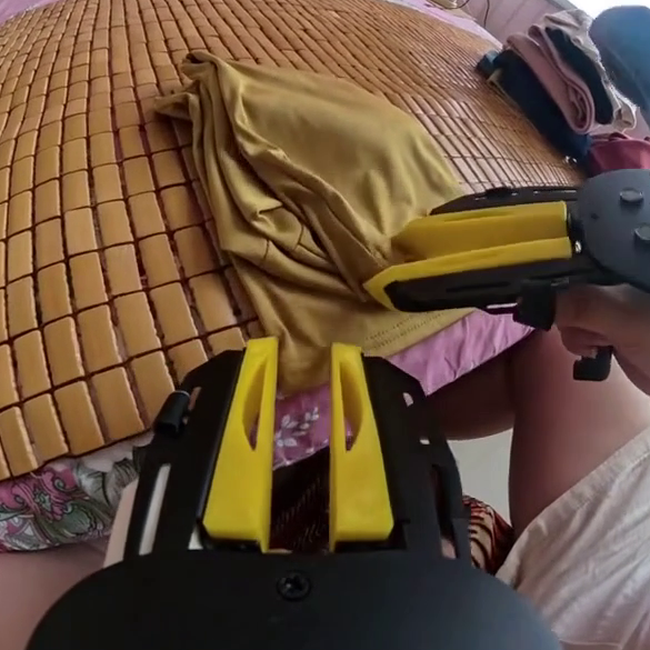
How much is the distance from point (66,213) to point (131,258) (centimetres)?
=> 7.2 cm.
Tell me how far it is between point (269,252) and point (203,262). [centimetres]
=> 4.6 cm.
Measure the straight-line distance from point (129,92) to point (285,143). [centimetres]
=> 18.9 cm.
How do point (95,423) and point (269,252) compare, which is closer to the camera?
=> Point (95,423).
